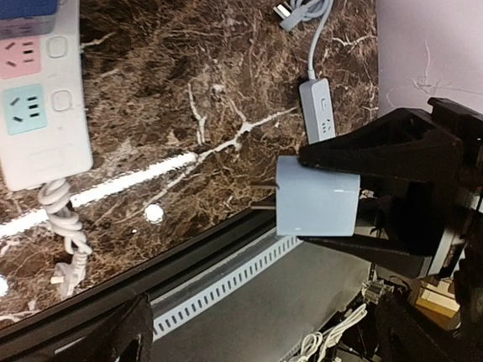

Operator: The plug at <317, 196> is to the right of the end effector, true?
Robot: Yes
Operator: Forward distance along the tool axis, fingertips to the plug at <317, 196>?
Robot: 2.3 inches
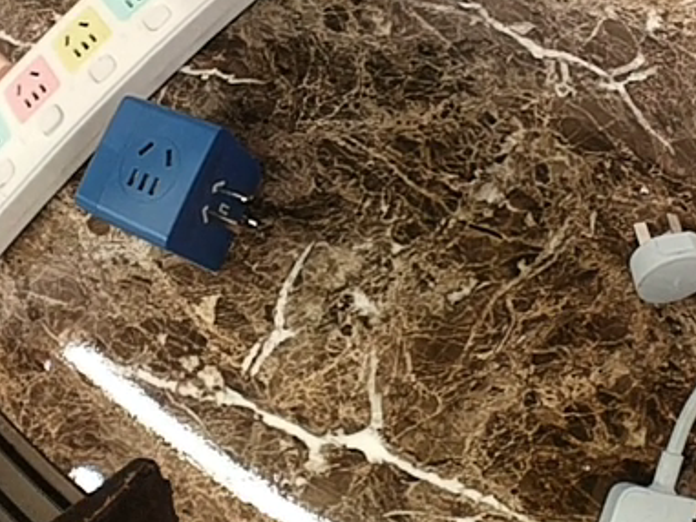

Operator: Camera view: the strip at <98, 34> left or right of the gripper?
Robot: Left
